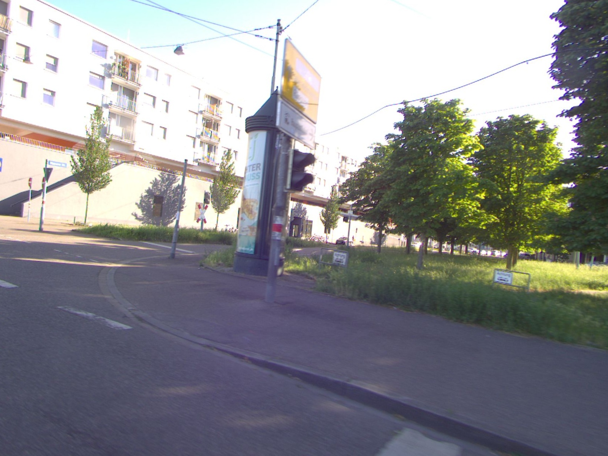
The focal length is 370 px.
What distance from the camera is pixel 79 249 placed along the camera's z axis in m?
13.5

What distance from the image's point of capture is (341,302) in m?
8.33

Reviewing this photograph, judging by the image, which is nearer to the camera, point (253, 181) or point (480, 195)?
point (253, 181)

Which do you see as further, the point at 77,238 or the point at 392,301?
the point at 77,238

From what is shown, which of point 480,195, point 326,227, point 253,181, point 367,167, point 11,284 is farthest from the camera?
point 326,227

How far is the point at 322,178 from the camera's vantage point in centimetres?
6839

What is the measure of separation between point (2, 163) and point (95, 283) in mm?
27006

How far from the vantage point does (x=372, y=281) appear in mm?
9373

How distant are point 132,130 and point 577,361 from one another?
41.6 metres

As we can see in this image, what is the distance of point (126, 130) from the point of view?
37.3m

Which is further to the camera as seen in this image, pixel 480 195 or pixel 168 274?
pixel 480 195

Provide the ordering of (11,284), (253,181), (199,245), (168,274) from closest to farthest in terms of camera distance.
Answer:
1. (11,284)
2. (168,274)
3. (253,181)
4. (199,245)

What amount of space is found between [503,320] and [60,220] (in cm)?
3257

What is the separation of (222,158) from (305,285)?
111ft

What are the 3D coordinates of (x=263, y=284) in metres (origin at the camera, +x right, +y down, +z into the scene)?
(-1.04, 1.41, 9.62)

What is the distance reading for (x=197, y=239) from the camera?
23.5 metres

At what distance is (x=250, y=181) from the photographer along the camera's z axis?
10.8m

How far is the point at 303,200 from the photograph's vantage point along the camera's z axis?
71.5 meters

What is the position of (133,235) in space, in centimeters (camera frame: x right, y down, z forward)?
(-915, 36, 1977)

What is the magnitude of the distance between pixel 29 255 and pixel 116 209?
25054 mm

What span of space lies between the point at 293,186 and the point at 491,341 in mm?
4302

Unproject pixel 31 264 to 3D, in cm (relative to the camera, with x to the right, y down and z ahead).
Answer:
(-677, 87, 907)

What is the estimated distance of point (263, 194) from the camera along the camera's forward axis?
10.6 metres
